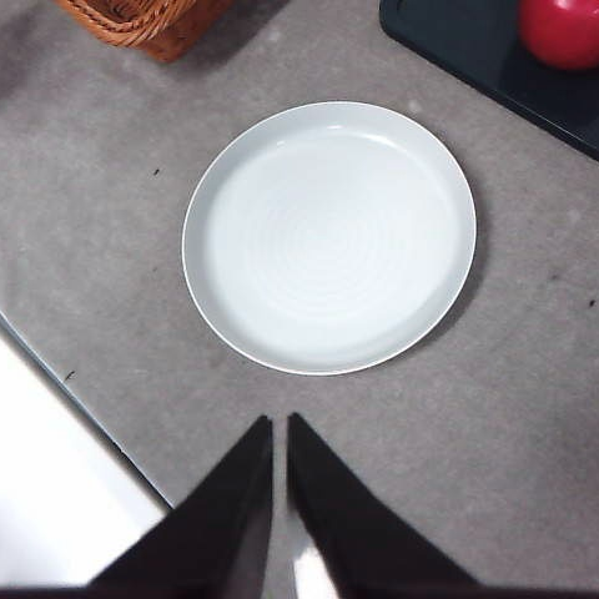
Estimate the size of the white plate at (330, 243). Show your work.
Physical span ≈ 18.5 cm
Edge pixels: (184, 238), (474, 238)
Apparent span = 474 - 184 = 290 px
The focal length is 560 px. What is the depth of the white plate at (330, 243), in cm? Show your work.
Depth = focal length * physical span / apparent span = 560 * 18.5 / 290 = 35.7 cm
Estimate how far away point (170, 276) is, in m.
0.39
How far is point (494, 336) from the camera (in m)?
0.33
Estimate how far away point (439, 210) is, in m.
0.36
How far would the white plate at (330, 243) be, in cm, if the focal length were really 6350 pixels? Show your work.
Depth = focal length * physical span / apparent span = 6350 * 18.5 / 290 = 405.1 cm
